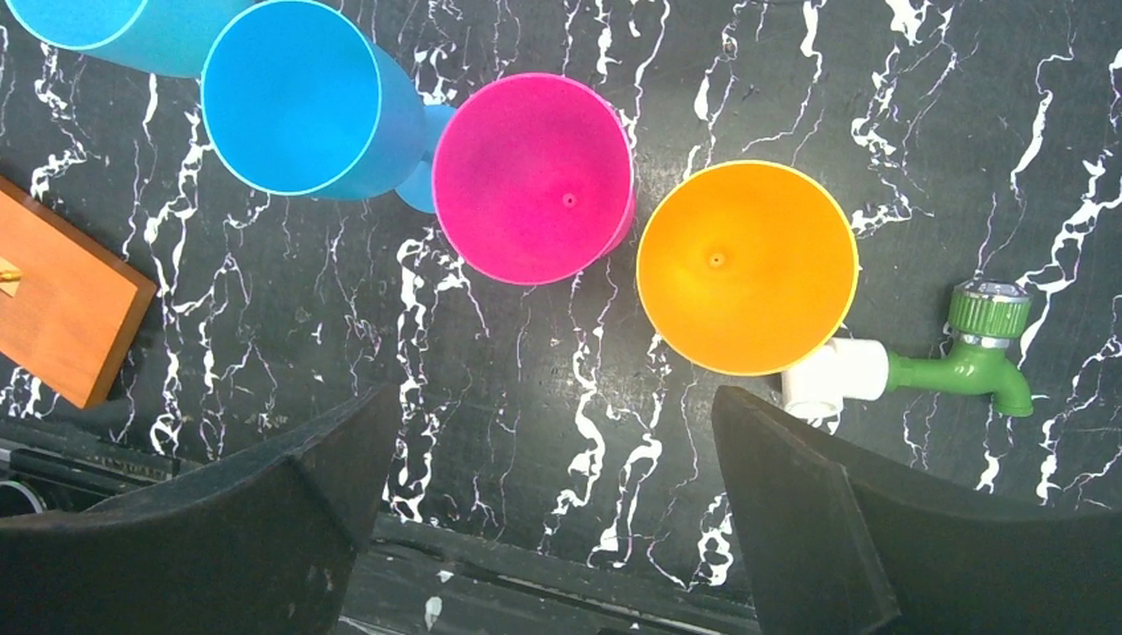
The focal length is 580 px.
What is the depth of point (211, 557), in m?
0.070
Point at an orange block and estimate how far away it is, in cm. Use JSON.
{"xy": [76, 303], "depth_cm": 44.4}
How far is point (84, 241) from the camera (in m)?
0.443
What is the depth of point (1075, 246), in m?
0.346
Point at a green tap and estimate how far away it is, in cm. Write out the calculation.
Pixel: (975, 371)
Opposite edges: (958, 393), (975, 279)
Apparent size = √((975 − 958)² + (393 − 279)²) = 115 px
Physical size ≈ 6.9 cm
Distance = focal length × physical size ÷ apparent size = 580 × 6.9 ÷ 115 = 34.8 cm
